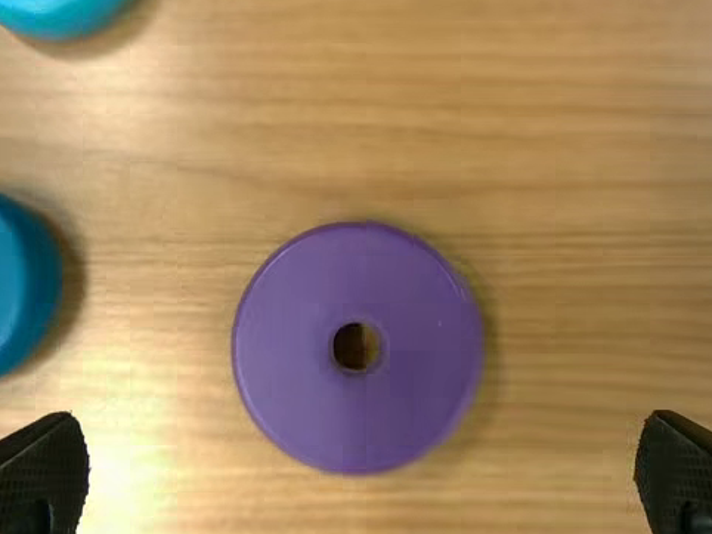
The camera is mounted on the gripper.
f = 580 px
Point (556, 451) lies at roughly 19.1 cm from the camera.
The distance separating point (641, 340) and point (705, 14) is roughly 11.8 cm.
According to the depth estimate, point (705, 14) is 19.7 cm from the camera.
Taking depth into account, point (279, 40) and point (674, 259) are 15.7 cm apart.
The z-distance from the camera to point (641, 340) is 19.2 cm.
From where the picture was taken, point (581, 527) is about 19.0 cm away.
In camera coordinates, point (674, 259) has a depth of 19.3 cm.
